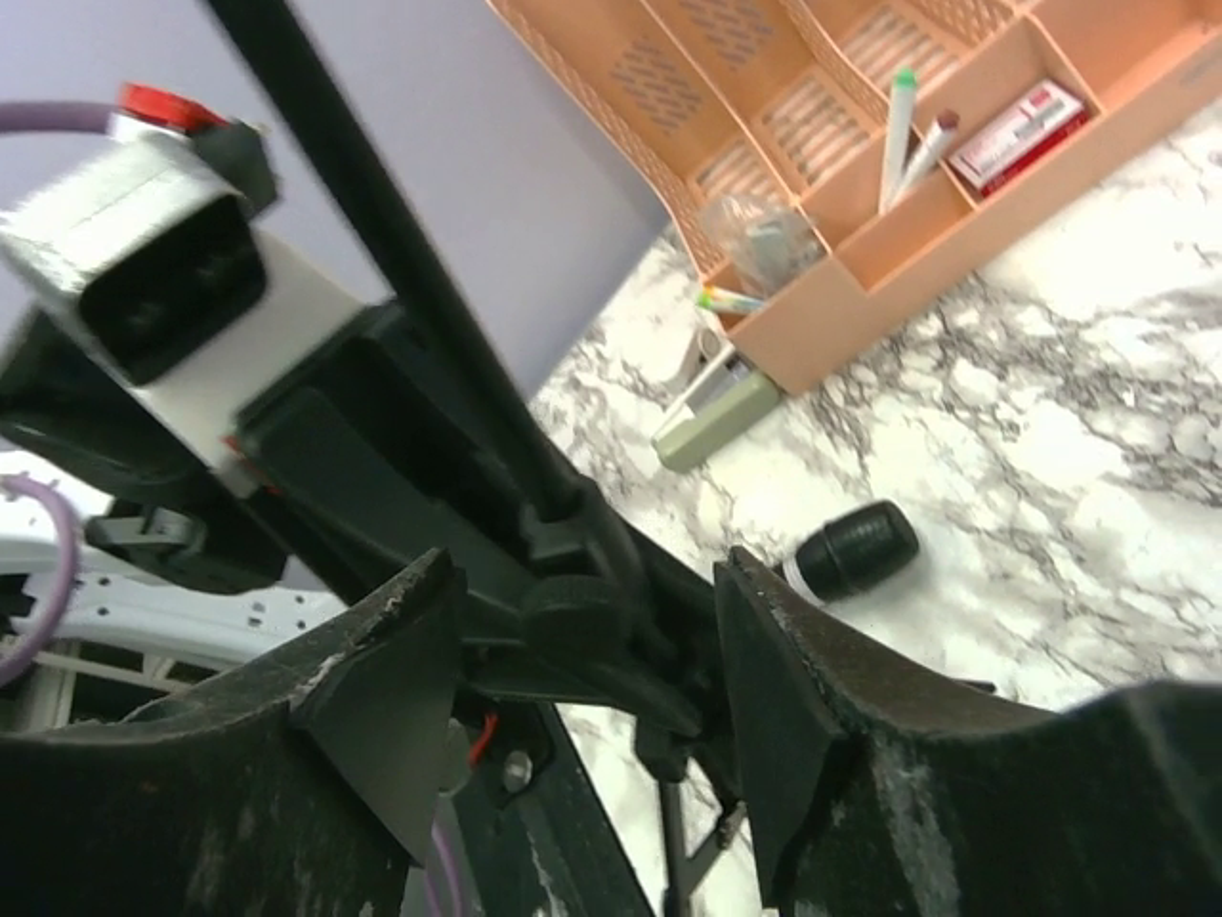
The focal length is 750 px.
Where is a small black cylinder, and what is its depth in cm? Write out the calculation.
Pixel: (856, 551)
Opposite edges: (826, 522), (870, 590)
Size in pixels = √((870 - 826)² + (590 - 522)²) = 81 px
Physical size ≈ 4.5 cm
Depth = focal length × physical size / size in pixels = 750 × 4.5 / 81 = 41.7 cm
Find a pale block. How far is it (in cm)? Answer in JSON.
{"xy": [716, 411], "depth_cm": 55.5}
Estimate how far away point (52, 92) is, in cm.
54.9
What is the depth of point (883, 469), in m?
0.47
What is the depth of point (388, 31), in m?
0.61
